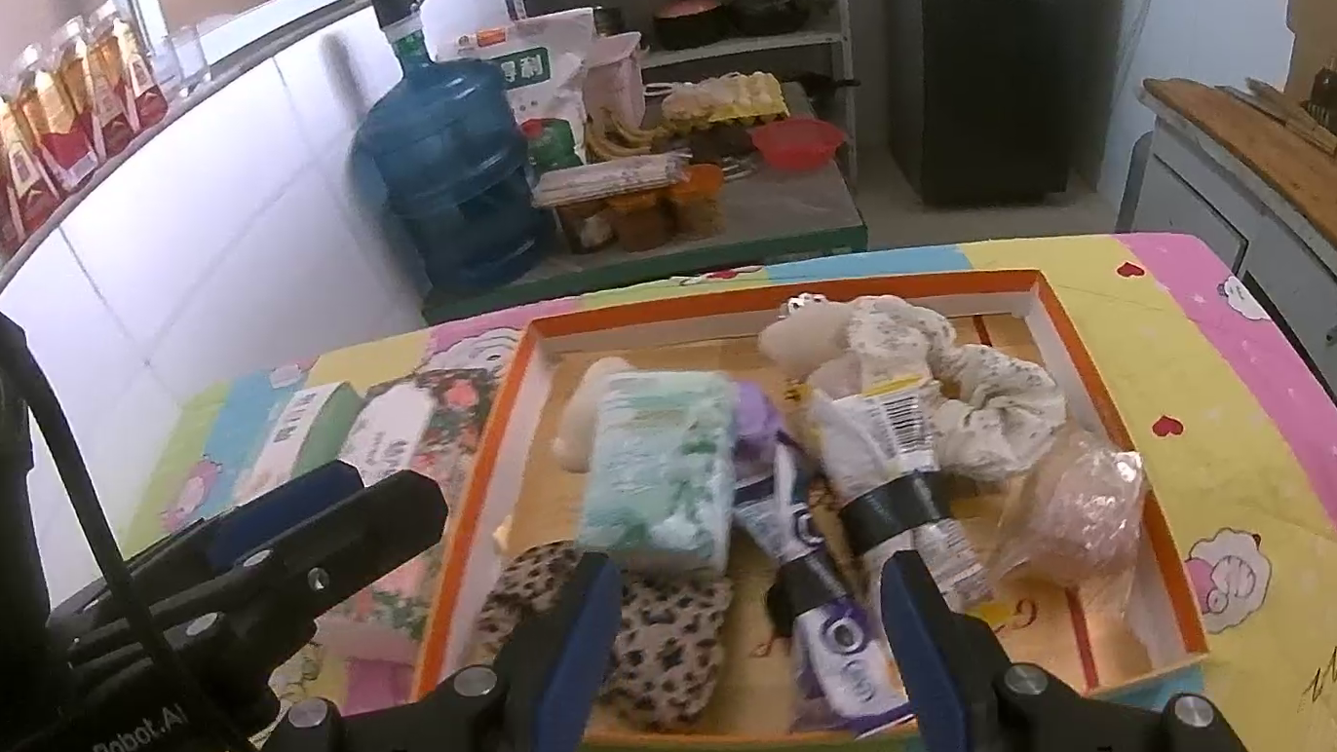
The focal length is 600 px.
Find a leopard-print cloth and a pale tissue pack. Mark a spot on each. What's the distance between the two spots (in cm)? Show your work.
Leopard-print cloth: pixel (666, 649), depth ≈ 19.1 cm
Pale tissue pack: pixel (666, 475), depth ≈ 21.0 cm
Difference in the image plane ≈ 5.8 cm
Depth difference = 21.0 − 19.1 = 1.9 cm
Distance = √(difference in the image plane² + depth difference²) = √(5.8² + 1.9²) = 6.1 cm
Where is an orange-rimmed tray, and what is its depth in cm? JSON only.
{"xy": [771, 298], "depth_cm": 32.6}
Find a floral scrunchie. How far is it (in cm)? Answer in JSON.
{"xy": [996, 407], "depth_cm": 23.4}
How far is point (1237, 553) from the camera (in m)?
0.21
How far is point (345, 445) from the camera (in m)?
0.25
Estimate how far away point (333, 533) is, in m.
0.10
